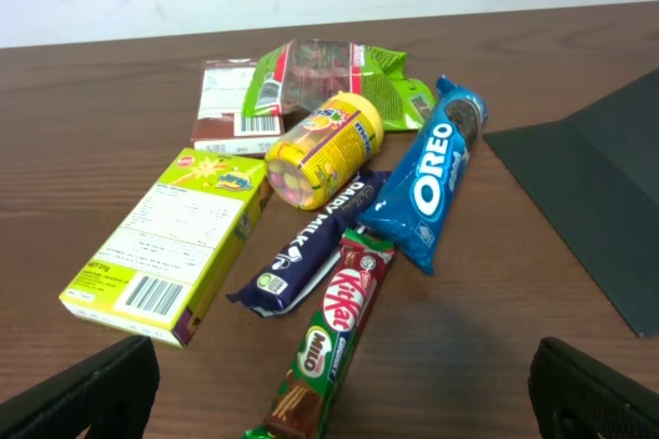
Question: What is the separation between the fingertips and the green packet @ (313, 69) in cm?
Answer: 34.9

Question: If I wanted my jaws lined up with the yellow-green snack box @ (144, 287), how far would I slide sideways in cm? Count right as positive.
Answer: -11.6

Question: How far is it, along the gripper's heading, from the fingertips to the yellow-green snack box @ (144, 287) in cm?
Answer: 12.5

